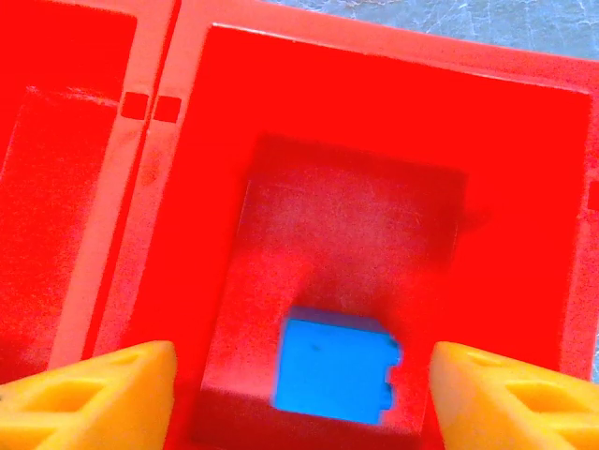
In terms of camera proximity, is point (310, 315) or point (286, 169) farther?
point (286, 169)

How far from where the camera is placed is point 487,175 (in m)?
0.14

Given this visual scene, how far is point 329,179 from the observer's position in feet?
0.55

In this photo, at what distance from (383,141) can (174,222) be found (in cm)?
8.7

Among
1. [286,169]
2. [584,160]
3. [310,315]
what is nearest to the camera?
[584,160]

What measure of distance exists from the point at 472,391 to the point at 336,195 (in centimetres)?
10.7

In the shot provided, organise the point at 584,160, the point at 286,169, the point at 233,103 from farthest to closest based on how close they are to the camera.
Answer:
the point at 286,169, the point at 233,103, the point at 584,160

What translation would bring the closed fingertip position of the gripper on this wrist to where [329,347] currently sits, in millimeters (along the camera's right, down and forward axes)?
(9, 9, 36)

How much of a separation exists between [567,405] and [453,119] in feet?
0.26

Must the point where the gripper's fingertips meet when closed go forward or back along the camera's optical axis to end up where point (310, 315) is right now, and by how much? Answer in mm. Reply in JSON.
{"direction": "forward", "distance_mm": 53}

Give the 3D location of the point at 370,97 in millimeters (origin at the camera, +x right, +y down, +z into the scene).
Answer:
(21, -38, 112)

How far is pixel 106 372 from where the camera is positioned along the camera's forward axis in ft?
0.24

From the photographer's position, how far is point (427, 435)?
0.495 feet

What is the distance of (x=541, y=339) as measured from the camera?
9.1cm

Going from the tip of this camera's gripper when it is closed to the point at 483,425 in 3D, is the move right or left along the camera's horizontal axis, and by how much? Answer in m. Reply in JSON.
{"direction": "right", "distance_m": 0.034}

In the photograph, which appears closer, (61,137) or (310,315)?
(310,315)

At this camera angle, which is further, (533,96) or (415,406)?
(415,406)

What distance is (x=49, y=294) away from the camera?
0.17 m

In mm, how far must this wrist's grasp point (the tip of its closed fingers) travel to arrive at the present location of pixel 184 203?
54

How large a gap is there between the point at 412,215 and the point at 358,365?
0.235 ft

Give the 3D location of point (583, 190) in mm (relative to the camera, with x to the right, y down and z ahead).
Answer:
(68, -8, 88)

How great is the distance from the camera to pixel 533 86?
9.1 centimetres

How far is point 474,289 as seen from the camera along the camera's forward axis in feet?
0.45

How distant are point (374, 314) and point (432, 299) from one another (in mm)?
26

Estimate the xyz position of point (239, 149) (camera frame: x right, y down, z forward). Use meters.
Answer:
(-0.026, -0.029, 0.147)

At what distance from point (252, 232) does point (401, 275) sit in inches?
2.76

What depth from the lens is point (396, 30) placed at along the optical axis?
0.10 metres
